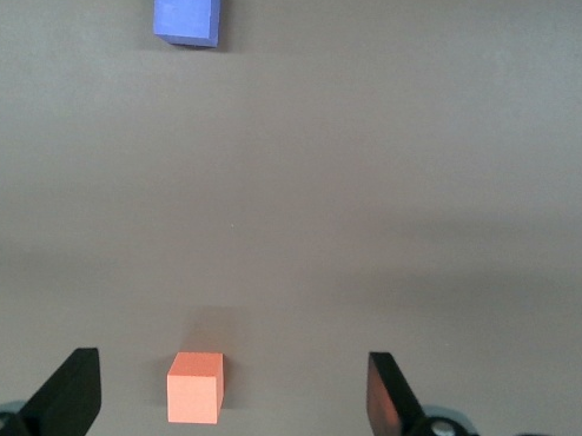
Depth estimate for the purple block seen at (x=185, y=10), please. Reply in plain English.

Maybe 45.6 cm.

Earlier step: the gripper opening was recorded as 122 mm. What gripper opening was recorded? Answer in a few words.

122 mm

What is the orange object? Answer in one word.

Block

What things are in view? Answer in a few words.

Blue block, orange block, gripper fingers, grey surface

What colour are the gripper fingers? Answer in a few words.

Black

